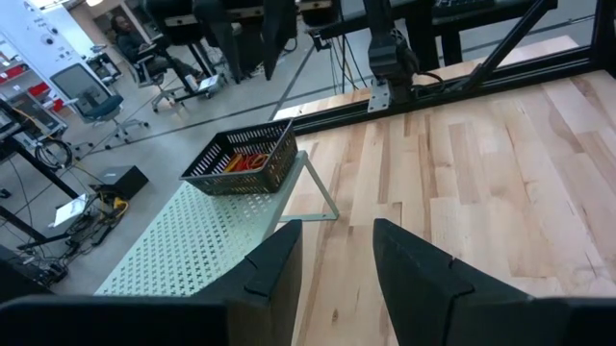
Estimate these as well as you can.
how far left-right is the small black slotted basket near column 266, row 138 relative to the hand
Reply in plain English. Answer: Just about 81 mm to the left.
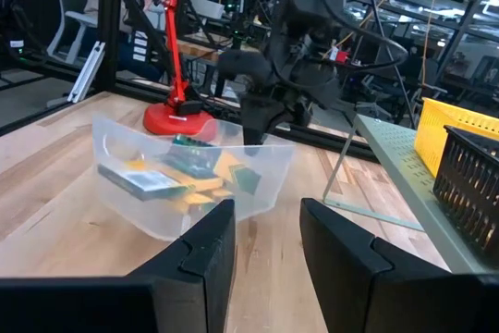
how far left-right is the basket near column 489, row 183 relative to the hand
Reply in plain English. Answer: Just about 129 mm to the right.
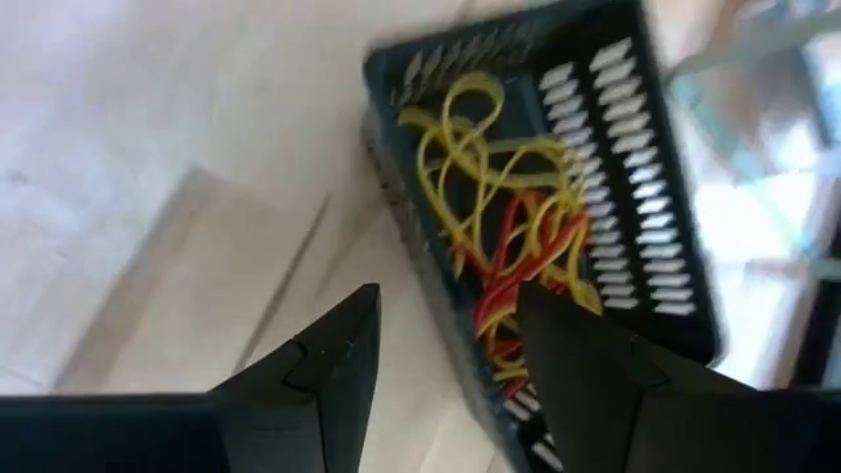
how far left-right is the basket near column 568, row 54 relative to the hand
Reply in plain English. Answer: Just about 50 mm to the right.
